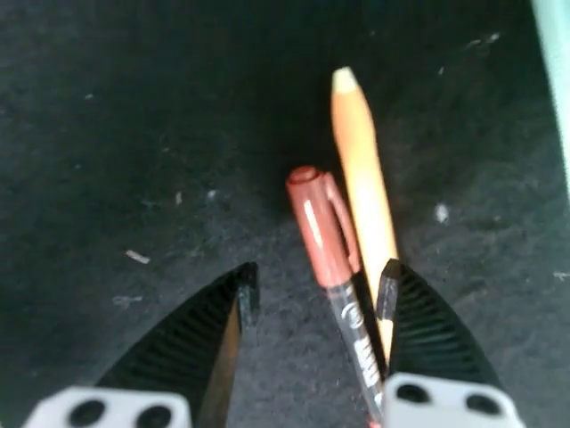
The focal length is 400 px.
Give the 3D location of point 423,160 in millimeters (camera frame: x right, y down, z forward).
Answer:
(44, -18, 138)

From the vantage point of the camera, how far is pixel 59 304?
154 mm

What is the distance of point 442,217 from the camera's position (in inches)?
5.78

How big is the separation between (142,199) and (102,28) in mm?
53

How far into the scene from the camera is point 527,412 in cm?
19.1

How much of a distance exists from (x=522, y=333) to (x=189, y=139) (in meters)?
0.156

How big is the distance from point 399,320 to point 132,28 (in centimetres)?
11.0

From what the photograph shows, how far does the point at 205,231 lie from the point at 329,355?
7.6 centimetres

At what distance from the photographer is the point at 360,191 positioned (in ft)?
0.431

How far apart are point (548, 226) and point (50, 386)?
21.1 cm

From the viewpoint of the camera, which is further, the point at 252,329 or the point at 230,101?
the point at 252,329

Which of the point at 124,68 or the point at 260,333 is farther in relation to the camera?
the point at 260,333

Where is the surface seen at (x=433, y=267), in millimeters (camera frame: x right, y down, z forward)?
(53, 21, 156)

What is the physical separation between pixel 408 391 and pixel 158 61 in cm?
11.0

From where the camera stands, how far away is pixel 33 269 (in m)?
0.147

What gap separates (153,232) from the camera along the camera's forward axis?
143mm

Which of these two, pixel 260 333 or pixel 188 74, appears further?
pixel 260 333

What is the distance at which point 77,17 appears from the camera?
0.114 m

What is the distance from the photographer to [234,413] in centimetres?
18.3

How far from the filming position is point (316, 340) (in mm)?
167

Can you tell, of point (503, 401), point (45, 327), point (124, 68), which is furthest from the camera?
point (45, 327)

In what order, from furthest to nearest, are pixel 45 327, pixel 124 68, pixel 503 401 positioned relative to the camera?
pixel 45 327
pixel 124 68
pixel 503 401

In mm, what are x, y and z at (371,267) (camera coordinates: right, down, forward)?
(27, 19, 144)
